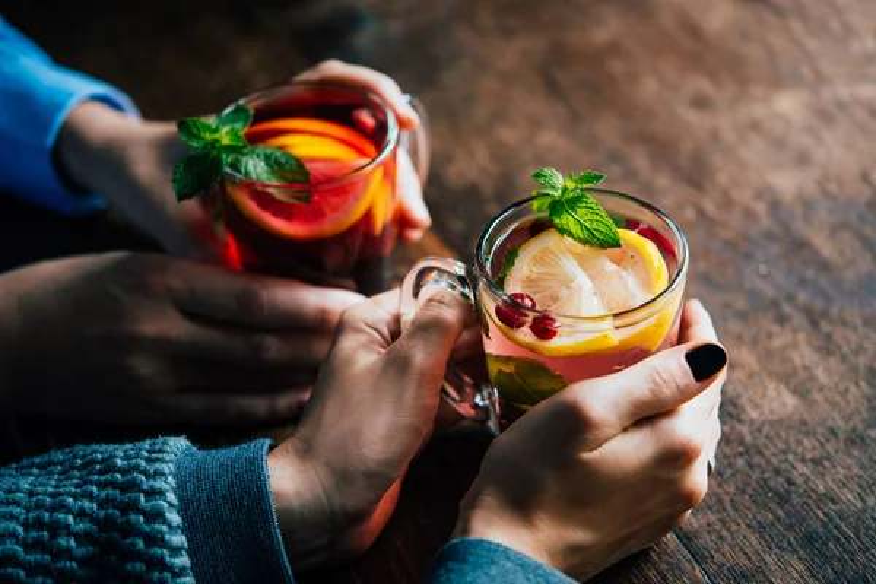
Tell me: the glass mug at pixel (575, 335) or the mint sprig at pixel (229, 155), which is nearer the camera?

The glass mug

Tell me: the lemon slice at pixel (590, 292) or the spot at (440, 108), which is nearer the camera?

The lemon slice at pixel (590, 292)

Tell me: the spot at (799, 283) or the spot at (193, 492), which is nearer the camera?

The spot at (193, 492)

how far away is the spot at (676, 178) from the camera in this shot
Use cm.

About 72.2 cm

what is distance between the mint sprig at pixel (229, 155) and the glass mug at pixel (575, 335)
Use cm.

About 17.9 cm

